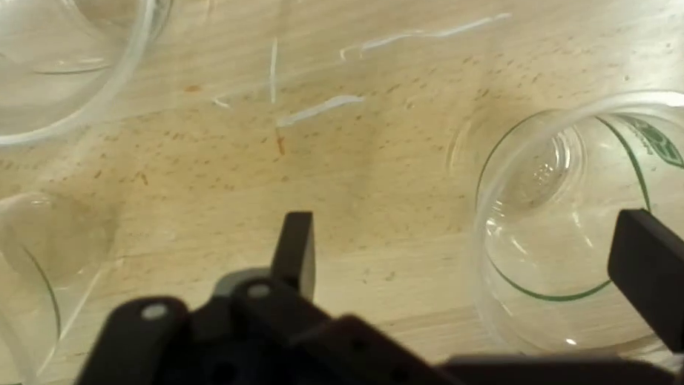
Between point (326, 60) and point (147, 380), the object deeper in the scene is point (326, 60).
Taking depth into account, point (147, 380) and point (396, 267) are 0.196m apart.
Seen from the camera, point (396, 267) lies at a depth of 0.275m.
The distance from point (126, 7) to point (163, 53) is 0.024m.
